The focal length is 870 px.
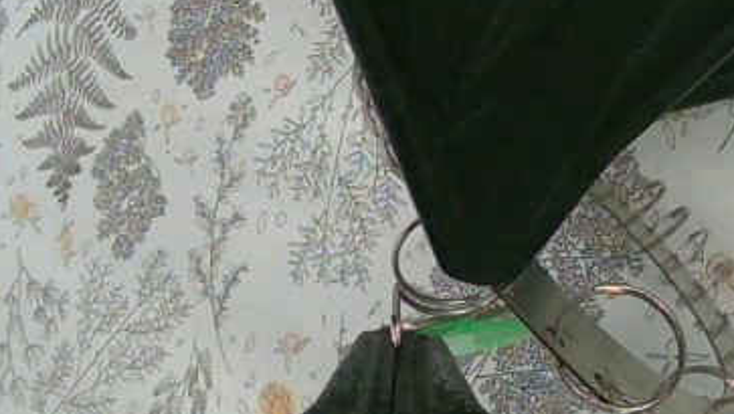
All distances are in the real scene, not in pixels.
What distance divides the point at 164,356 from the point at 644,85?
35.7 cm

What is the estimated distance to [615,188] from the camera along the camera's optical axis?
0.312 m

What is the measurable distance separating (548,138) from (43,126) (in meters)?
0.431

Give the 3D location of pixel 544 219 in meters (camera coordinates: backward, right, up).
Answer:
(-0.126, 0.026, -0.002)

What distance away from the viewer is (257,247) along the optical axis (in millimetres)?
403

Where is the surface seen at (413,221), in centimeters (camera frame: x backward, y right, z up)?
(-35.8, 2.0, -0.6)

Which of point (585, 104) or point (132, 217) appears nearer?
point (585, 104)

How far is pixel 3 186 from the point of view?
51.3cm

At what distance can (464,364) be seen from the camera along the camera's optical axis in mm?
340

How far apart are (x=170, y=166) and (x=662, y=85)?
35.3 centimetres

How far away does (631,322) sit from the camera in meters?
0.303

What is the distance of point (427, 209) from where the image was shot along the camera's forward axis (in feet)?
0.397

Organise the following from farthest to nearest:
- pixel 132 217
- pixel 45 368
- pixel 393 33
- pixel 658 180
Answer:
1. pixel 45 368
2. pixel 132 217
3. pixel 658 180
4. pixel 393 33

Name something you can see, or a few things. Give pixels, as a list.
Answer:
- keyring (660, 388)

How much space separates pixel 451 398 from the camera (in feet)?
0.347

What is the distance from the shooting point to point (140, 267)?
44.5 cm

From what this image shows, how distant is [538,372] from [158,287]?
0.669ft

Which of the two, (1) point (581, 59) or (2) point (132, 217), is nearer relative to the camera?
(1) point (581, 59)
